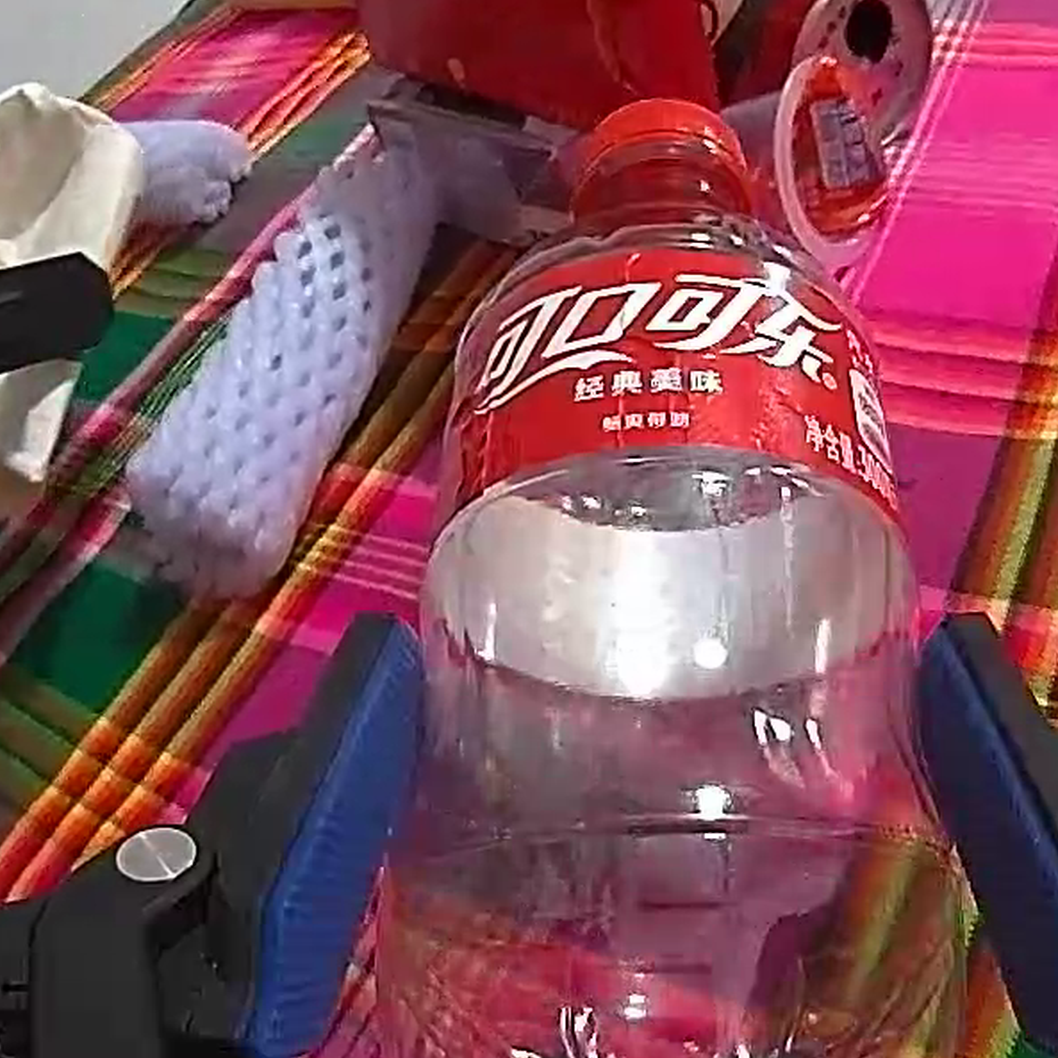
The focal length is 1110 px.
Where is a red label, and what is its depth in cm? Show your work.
Pixel: (659, 347)
Opposite edges: (461, 380), (878, 386)
Size in the image = √((878 − 461)² + (386 − 380)²) = 417 px
Real size ≈ 5.2 cm
Distance = focal length × real size / size in the image = 1110 × 5.2 / 417 = 13.8 cm
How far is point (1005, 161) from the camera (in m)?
0.248
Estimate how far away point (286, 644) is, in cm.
19.3
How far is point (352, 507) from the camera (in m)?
0.216
